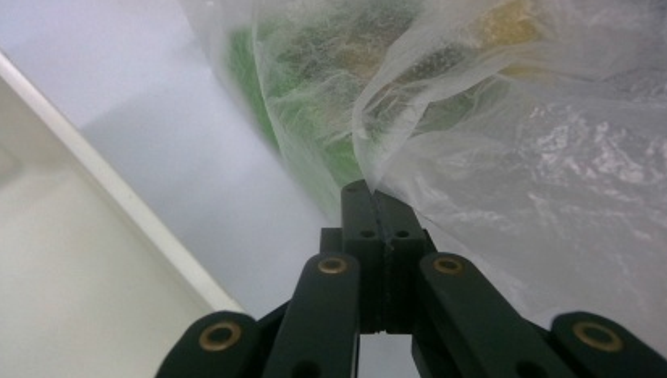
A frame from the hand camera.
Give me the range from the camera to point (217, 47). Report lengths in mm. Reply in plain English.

Seen from the camera, point (217, 47) lies at a depth of 215 millimeters.

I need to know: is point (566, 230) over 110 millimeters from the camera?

yes

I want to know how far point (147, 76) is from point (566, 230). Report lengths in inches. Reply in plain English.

Between point (147, 76) and point (566, 230), the distance is 9.9 inches.

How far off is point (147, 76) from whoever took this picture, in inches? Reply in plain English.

Along the camera's viewing axis, point (147, 76) is 8.1 inches out.

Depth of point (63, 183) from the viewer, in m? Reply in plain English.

Measured from the camera, point (63, 183) is 0.168 meters away.

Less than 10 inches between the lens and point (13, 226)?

yes

